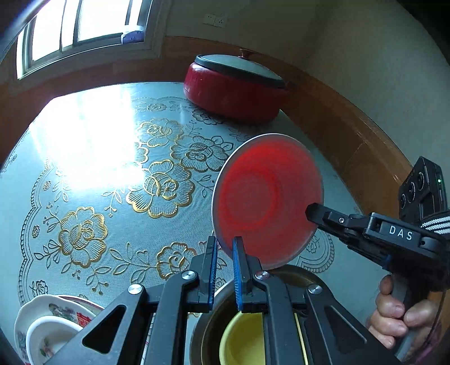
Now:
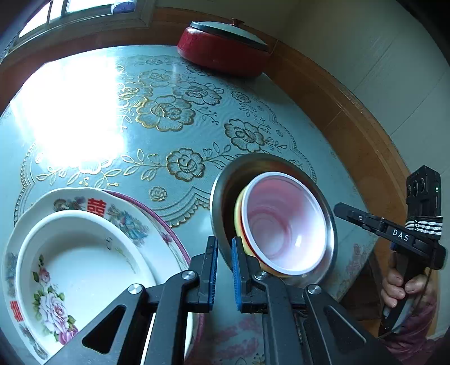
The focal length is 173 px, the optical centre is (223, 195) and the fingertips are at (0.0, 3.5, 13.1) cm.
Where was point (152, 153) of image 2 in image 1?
[141, 249]
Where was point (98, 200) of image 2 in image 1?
[86, 316]
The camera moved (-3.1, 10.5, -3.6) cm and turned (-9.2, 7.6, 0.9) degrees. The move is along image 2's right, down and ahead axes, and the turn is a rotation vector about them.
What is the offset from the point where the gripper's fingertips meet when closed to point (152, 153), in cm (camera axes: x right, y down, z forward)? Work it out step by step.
In image 1: (141, 249)
Lens distortion: too large to triangulate
Estimated depth ≈ 23.7 cm
Right of the camera ≈ -10.6 cm
Down from the camera ≈ -6.4 cm
From the fingertips = (right, down, depth) - fingertips = (-10.6, -6.4, 23.7) - (0.0, 3.5, 13.1) = (-10.6, -9.9, 10.6) cm
Would the fingertips close on that exact spot? no
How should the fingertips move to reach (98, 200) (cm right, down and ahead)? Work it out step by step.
In image 1: (86, 316)
Lens distortion: too large to triangulate
Estimated depth ≈ 12.9 cm
Right of the camera ≈ -11.5 cm
Down from the camera ≈ 0.4 cm
From the fingertips = (right, down, depth) - fingertips = (-11.5, 0.4, 12.9) - (0.0, 3.5, 13.1) = (-11.5, -3.1, -0.2) cm
Would the fingertips close on that exact spot? no
